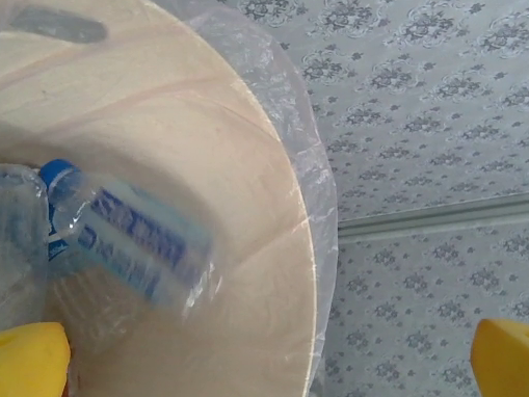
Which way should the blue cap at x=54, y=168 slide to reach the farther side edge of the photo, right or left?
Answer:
Right.
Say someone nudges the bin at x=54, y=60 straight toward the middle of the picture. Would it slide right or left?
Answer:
Right.
